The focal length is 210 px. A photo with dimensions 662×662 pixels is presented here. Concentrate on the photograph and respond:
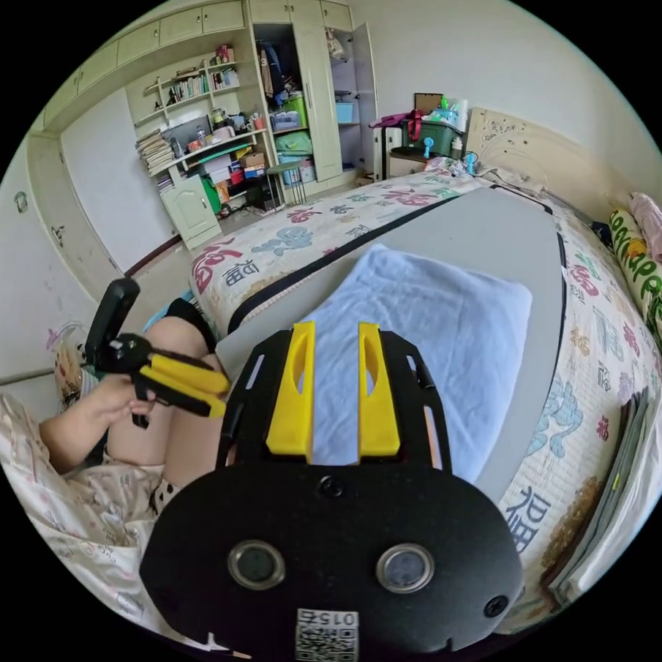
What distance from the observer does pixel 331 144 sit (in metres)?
2.679

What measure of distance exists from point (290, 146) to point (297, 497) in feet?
12.746

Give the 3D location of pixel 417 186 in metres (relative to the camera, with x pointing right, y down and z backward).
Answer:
(0.537, -0.905, -1.048)

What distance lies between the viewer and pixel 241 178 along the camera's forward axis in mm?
2658

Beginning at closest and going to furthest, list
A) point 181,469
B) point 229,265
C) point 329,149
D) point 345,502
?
point 345,502, point 181,469, point 229,265, point 329,149

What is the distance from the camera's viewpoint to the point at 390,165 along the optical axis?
2.206 metres

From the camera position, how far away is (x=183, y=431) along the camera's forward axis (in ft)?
0.910

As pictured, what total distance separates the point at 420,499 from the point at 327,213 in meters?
0.924

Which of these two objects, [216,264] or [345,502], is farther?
[216,264]

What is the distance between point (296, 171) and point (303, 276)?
3.546 meters

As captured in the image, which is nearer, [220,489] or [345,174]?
[220,489]

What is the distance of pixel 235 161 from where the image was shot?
2450 mm

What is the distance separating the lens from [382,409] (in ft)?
0.234

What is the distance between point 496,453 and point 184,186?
358.2cm

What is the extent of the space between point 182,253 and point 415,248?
11.095 feet

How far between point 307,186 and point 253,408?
12.666 ft

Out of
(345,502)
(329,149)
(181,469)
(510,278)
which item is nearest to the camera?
(345,502)

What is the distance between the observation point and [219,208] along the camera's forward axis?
267.7 centimetres

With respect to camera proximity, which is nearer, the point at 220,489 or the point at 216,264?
the point at 220,489

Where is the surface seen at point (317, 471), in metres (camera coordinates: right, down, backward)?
(-0.004, 0.038, -0.049)

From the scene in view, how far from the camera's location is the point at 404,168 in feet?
6.791

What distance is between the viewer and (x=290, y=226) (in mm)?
755

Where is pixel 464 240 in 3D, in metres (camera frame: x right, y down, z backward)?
(0.412, -0.280, -0.523)
